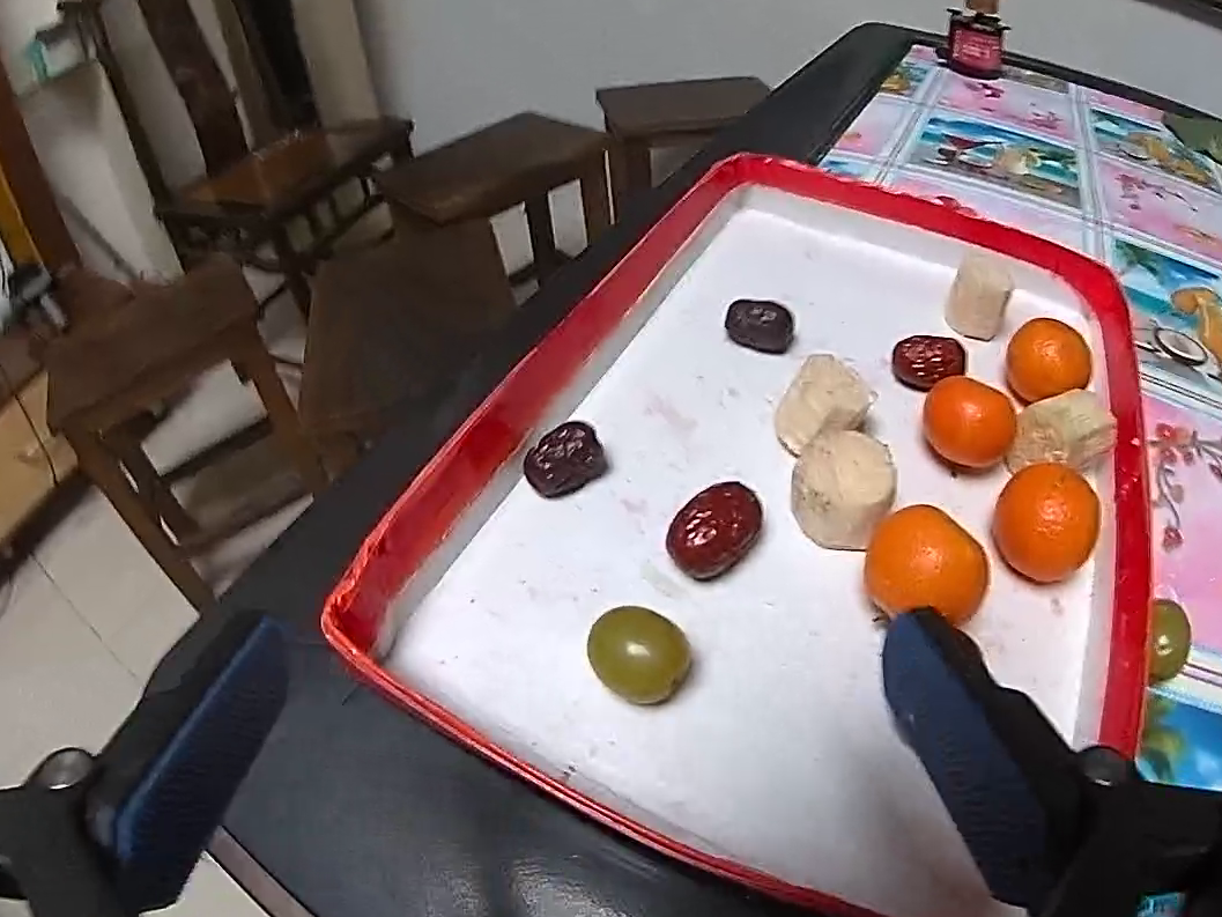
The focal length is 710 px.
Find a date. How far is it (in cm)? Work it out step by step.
Location: (712, 530)
Opposite edges: (688, 502), (743, 557)
Size in the image = √((743 − 688)² + (557 − 502)²) = 78 px
True size ≈ 2.2 cm
Depth = focal length × true size ÷ size in the image = 710 × 2.2 ÷ 78 = 20.0 cm
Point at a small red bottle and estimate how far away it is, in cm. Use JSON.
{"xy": [976, 39], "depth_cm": 54.3}
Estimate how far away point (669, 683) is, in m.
0.166
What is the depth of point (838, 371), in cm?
22.5
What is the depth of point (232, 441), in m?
1.252
